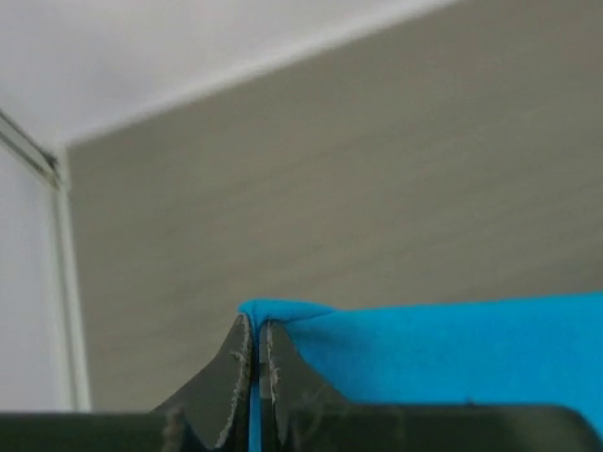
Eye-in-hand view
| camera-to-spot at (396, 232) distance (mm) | 573 |
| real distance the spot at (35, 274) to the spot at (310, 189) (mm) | 357 |
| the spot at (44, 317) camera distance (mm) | 602 |
